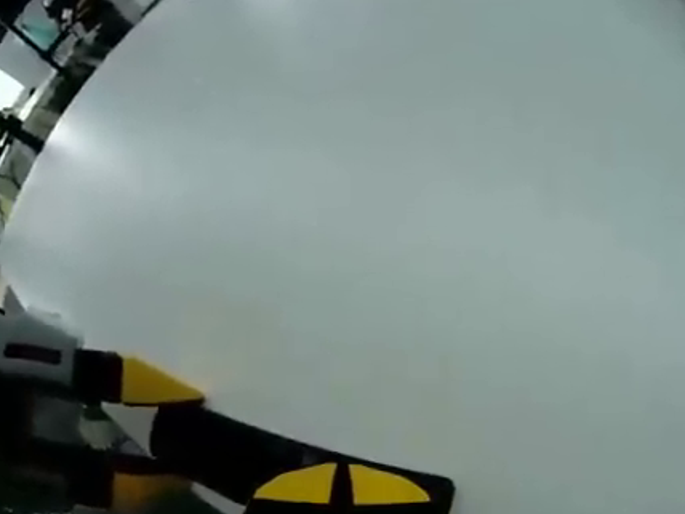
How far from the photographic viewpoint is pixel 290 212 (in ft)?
0.591

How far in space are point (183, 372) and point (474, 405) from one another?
0.148 meters

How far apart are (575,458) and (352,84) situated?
0.791ft

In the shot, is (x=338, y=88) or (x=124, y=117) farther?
(x=124, y=117)

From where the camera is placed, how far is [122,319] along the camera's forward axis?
19.5 centimetres

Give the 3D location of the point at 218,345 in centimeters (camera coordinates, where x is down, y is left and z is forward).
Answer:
(4.5, 6.5, 16.3)

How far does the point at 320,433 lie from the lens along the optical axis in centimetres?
13.0

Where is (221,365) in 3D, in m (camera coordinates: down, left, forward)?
(0.054, 0.062, 0.158)

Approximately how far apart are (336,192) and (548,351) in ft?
0.414

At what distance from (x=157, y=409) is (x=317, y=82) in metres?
0.233

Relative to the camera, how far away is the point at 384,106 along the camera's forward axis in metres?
0.189

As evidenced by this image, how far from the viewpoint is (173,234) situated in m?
0.206

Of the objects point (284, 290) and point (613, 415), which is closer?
point (613, 415)

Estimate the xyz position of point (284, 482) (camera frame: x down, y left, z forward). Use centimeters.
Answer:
(6.1, 1.6, 7.7)

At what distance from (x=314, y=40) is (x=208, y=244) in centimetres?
19.4

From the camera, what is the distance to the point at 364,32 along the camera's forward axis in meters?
0.230

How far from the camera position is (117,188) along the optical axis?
263 millimetres

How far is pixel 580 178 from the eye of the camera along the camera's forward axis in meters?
0.137

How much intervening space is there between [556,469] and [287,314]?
140 millimetres

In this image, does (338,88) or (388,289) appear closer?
(388,289)

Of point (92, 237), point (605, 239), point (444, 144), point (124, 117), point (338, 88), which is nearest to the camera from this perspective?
point (605, 239)

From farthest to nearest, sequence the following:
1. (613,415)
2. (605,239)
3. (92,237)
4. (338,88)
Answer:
(92,237) > (338,88) > (605,239) > (613,415)

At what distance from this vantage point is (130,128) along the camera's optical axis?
304mm
